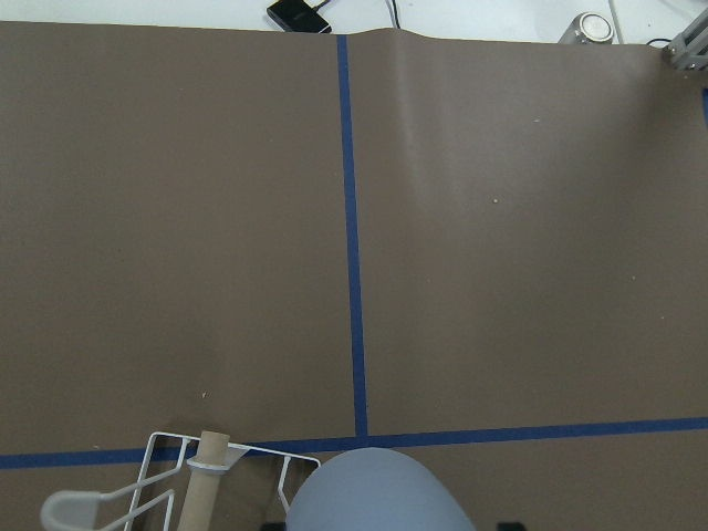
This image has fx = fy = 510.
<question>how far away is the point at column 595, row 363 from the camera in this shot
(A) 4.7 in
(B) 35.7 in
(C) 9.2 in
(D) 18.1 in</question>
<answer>D</answer>
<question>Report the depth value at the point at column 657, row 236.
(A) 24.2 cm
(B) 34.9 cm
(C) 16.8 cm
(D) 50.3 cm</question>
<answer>D</answer>
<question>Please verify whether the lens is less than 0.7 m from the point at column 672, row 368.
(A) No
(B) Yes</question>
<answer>B</answer>
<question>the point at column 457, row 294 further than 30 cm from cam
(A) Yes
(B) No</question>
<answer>A</answer>
